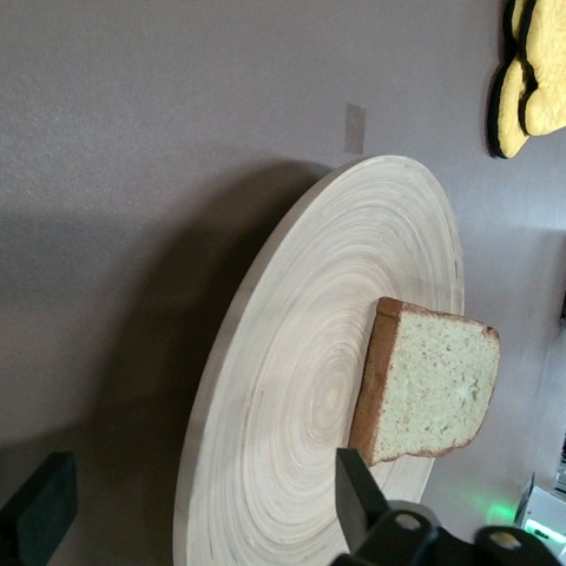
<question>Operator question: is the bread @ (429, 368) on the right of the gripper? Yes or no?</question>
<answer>yes</answer>
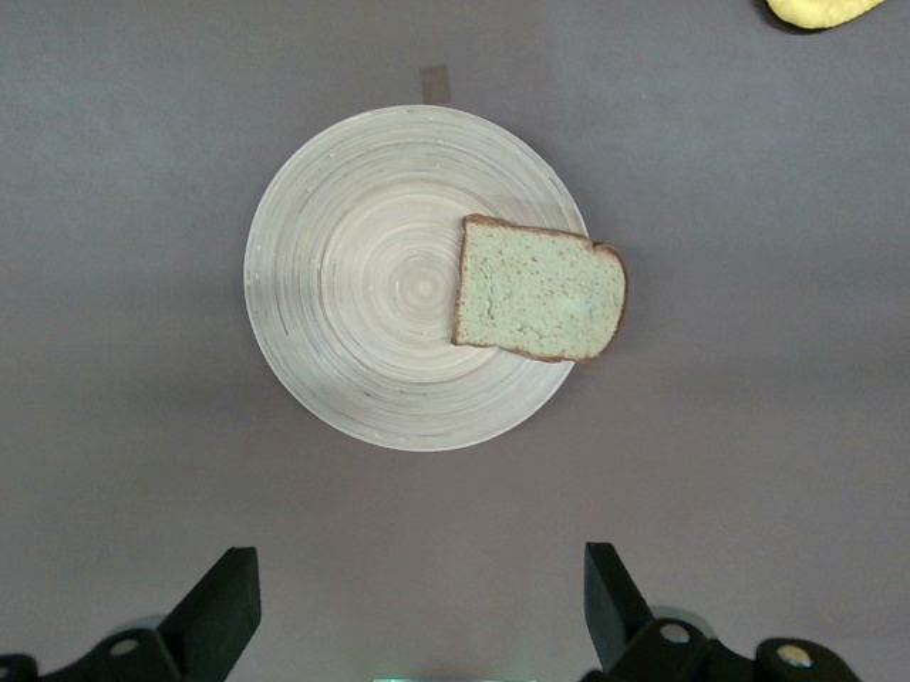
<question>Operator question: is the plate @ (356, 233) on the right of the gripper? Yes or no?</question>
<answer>no</answer>
